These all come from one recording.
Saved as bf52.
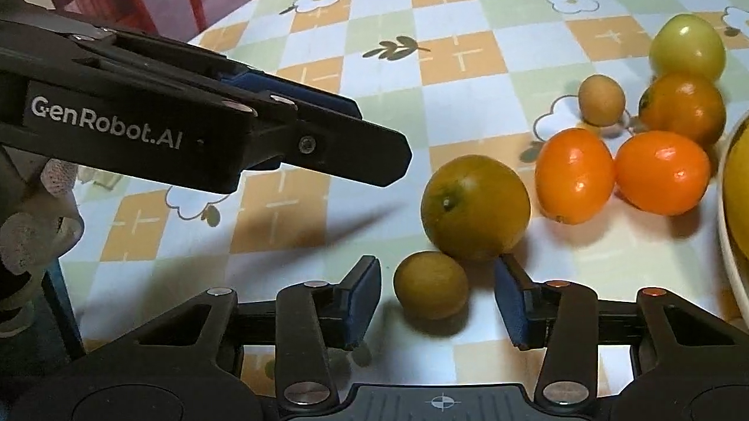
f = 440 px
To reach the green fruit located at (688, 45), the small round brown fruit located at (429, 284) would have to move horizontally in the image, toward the right.
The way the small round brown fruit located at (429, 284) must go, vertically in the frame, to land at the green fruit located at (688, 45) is up.
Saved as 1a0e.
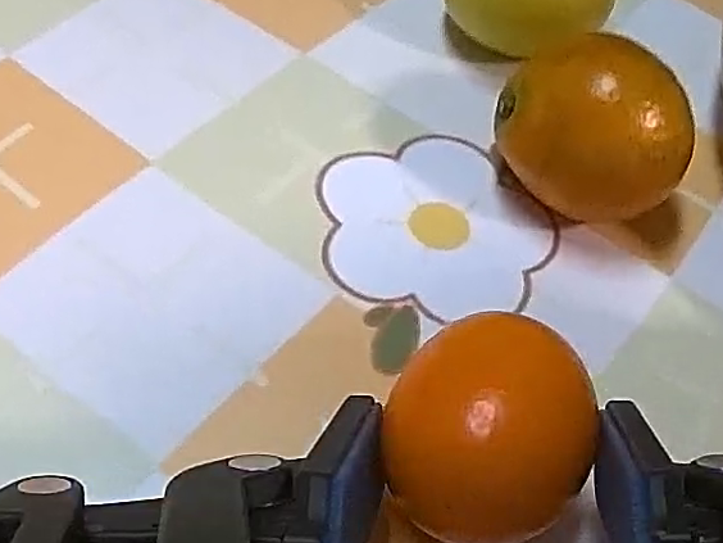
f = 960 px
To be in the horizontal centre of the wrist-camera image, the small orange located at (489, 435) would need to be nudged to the left.
